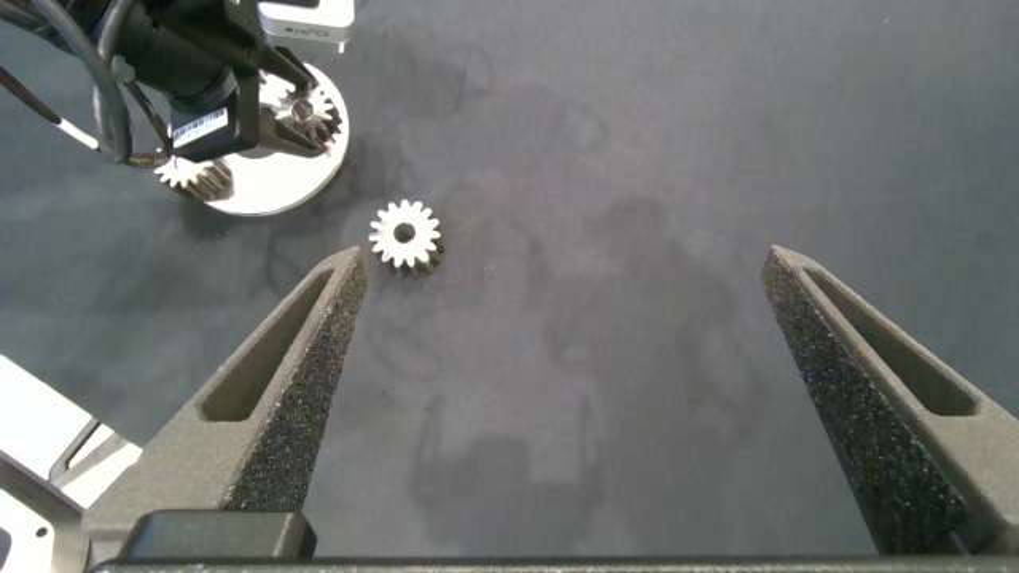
If you faced the camera, which of your ears, left or right, would be farther from the white disc located at (277,180)?
=> Left
Compared with the spot now at the image centre, does the white disc located at (277,180) slip out of the picture earlier or later when the camera turns right?
=> Earlier
